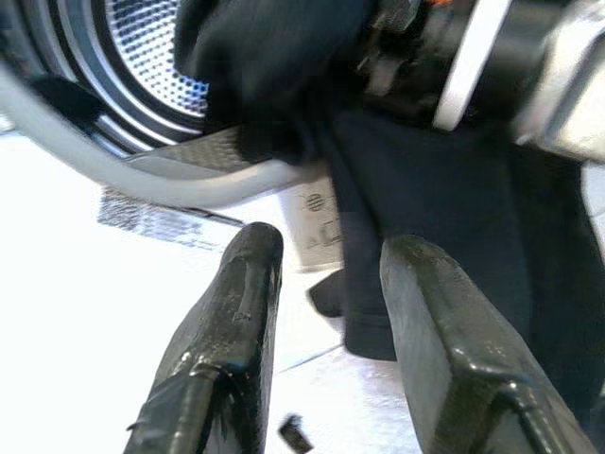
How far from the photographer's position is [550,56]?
5.15 inches

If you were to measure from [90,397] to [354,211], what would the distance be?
0.628ft

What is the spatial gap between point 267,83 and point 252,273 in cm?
11.3

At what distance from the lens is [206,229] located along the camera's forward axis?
250 mm

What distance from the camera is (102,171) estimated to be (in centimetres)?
22.7

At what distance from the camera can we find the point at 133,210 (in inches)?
9.37

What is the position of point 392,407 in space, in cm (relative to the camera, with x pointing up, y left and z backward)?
(-12.4, -5.9, -26.0)

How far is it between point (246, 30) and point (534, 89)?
108 mm

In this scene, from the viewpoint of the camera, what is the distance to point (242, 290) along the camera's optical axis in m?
0.07

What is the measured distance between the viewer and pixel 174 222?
0.803ft

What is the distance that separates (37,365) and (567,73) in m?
0.29

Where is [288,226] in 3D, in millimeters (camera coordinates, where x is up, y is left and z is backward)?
(-1, 12, -262)

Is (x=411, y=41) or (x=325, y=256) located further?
(x=325, y=256)

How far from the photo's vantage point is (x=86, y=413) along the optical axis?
0.752ft

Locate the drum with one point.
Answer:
(150,48)

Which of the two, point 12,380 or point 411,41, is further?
point 12,380

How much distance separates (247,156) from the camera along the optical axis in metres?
0.26
